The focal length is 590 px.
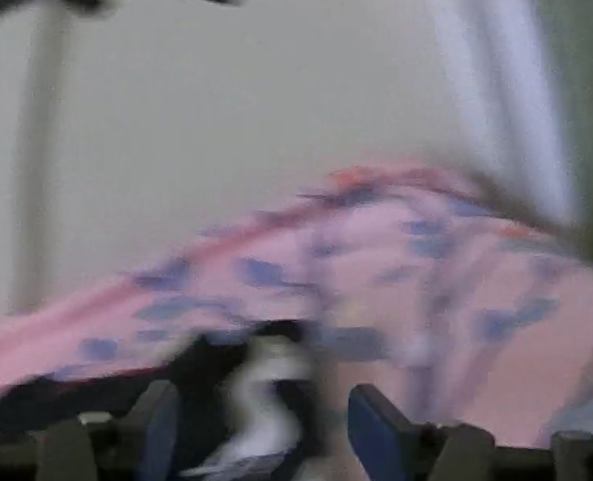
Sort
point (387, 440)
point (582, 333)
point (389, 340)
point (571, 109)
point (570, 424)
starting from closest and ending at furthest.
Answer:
point (387, 440)
point (570, 424)
point (582, 333)
point (389, 340)
point (571, 109)

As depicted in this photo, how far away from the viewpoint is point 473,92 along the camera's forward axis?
0.442m

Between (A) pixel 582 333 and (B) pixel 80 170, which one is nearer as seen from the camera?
(A) pixel 582 333

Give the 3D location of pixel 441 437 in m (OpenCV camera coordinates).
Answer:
(0.025, 0.033, 0.095)

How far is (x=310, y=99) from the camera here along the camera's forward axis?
0.424 metres

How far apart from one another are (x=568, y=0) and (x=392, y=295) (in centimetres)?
21.3

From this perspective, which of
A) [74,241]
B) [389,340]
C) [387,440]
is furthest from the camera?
[74,241]

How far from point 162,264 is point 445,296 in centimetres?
22.0

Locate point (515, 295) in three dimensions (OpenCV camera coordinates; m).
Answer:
(0.106, 0.026, 0.271)

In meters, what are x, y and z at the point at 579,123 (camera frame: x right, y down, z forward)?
(0.191, -0.078, 0.361)

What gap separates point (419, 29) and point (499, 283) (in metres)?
0.231

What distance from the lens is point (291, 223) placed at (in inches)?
16.78

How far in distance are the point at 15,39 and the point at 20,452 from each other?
1.184 feet

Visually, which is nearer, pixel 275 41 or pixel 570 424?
pixel 570 424

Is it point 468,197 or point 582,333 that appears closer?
point 582,333

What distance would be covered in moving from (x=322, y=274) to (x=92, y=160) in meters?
0.179

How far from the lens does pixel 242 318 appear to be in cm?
37.0

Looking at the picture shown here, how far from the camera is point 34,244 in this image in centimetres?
40.4

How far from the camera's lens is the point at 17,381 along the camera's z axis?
393mm

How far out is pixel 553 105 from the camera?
0.371 m

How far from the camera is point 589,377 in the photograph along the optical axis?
0.667ft

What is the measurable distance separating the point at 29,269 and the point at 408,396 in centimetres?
30.0

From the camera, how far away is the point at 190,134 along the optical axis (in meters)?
0.410
